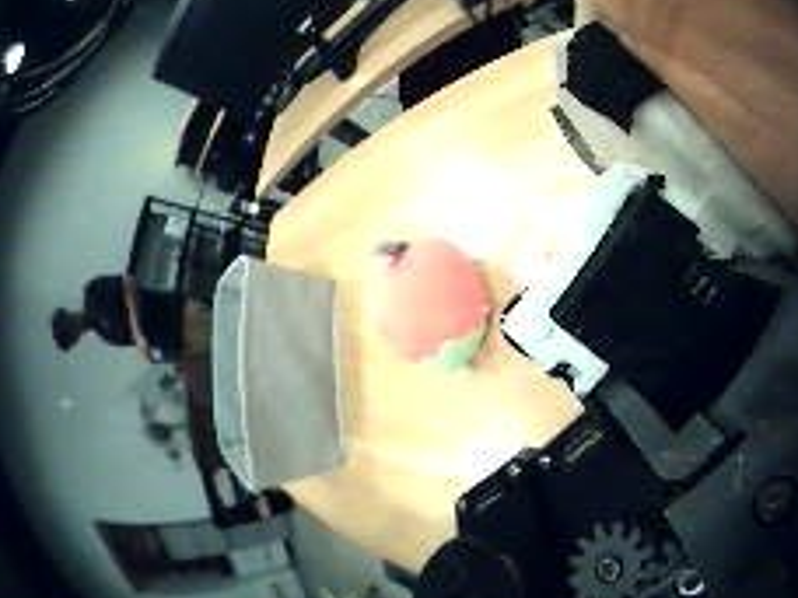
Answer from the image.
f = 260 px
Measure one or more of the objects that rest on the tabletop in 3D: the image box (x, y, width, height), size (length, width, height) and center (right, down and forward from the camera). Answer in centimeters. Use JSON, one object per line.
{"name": "red toy fruit", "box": [374, 238, 116, 133], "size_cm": [11.3, 9.1, 9.3], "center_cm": [4.4, 0.5, 25.4]}

